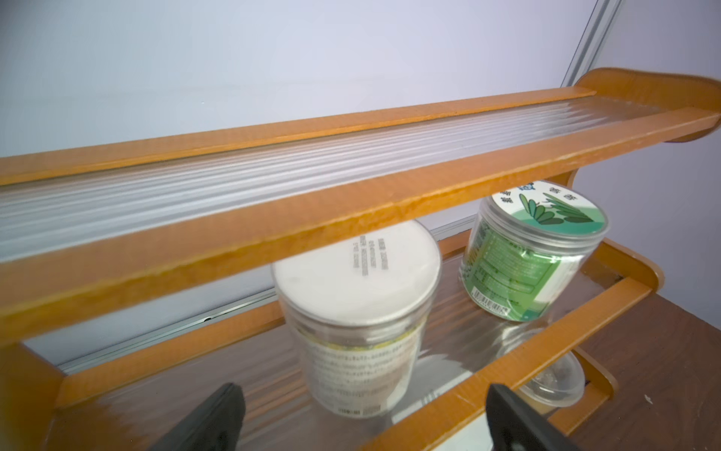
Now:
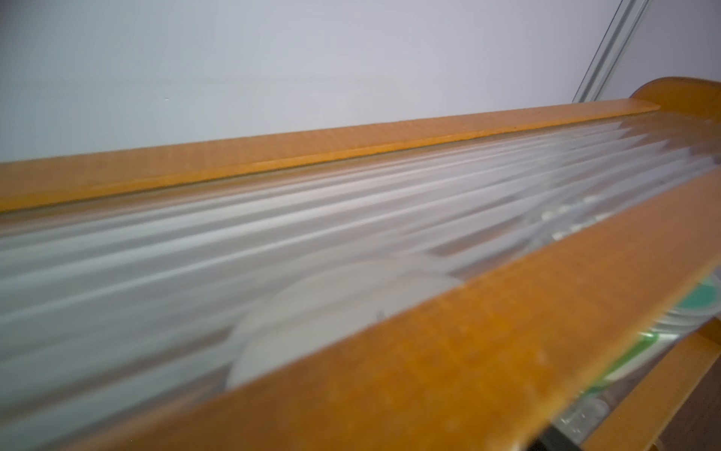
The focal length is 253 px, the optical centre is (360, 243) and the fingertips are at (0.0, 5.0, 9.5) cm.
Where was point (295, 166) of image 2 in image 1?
[300, 139]
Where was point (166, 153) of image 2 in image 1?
[226, 133]
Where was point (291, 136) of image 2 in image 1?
[293, 123]
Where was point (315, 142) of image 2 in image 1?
[312, 125]
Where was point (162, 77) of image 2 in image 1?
[196, 85]
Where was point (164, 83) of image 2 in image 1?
[198, 90]
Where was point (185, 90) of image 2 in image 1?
[214, 94]
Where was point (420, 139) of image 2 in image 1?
[381, 122]
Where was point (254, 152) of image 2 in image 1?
[275, 131]
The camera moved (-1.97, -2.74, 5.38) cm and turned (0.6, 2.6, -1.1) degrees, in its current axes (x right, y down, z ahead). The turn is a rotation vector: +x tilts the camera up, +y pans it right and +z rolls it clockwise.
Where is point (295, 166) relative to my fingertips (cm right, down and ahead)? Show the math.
In image 1: (300, 139)
Lens distortion: small, but non-square pixels can throw off triangulation
Depth ~ 8.9 cm
Right of the camera ~ -2.3 cm
Down from the camera ~ -2.5 cm
From the fingertips = (right, down, depth) - fingertips = (-2.3, -2.5, 8.9) - (0.0, 5.0, 9.5) = (-2.3, -7.5, -0.6) cm
Between the fingers? no
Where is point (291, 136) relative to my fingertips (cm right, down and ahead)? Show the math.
In image 1: (293, 123)
Lens distortion: small, but non-square pixels can throw off triangulation
Depth ~ 9.5 cm
Right of the camera ~ -2.6 cm
Down from the camera ~ -3.8 cm
From the fingertips = (right, down, depth) - fingertips = (-2.6, -3.8, 9.5) - (0.0, 5.0, 9.5) = (-2.6, -8.8, 0.0) cm
Between the fingers? no
